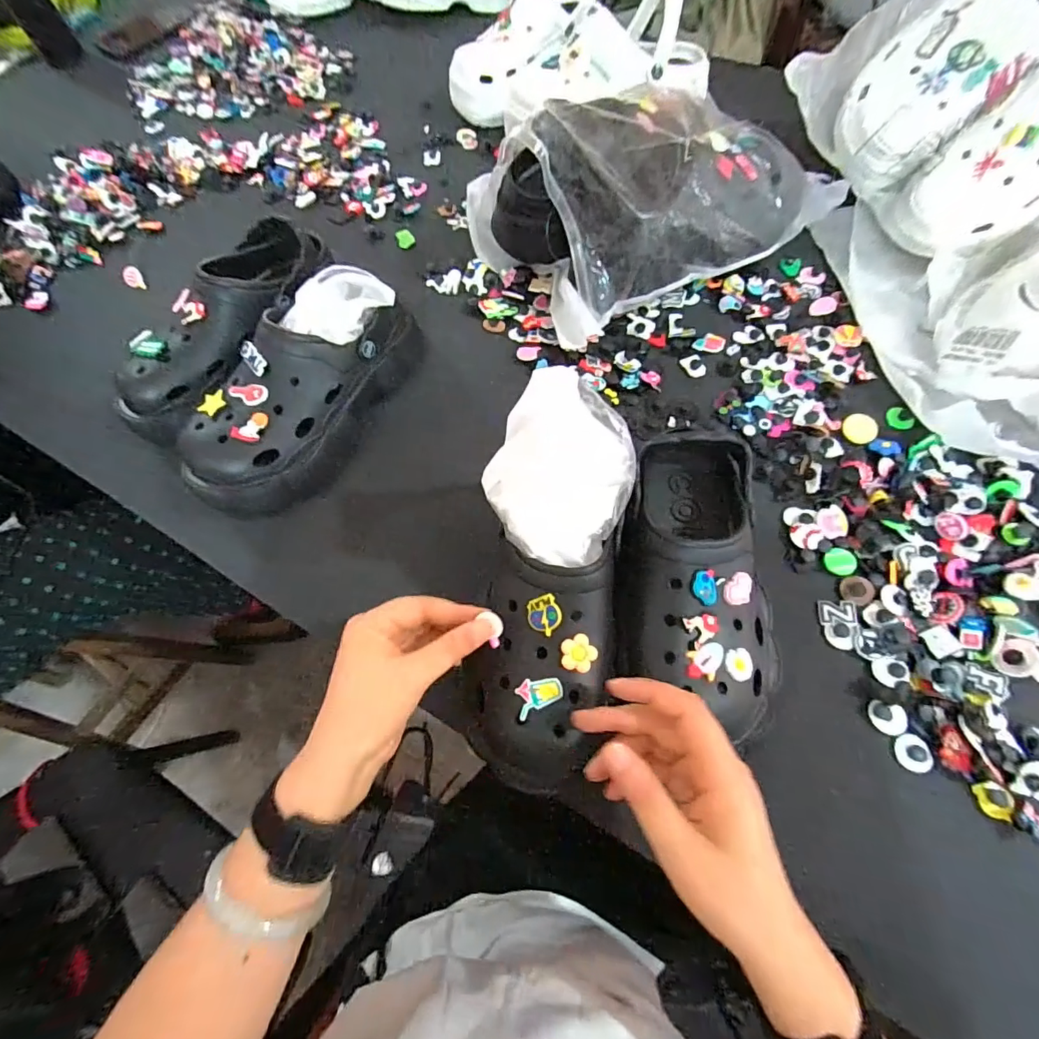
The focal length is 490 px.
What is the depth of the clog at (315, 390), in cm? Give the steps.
Edges: (382, 281), (214, 507)
Physical size ≈ 25.9 cm
Size in the image = √((382 − 214)² + (507 − 281)²) = 282 px
Depth = focal length × physical size / size in the image = 490 × 25.9 / 282 = 45.0 cm
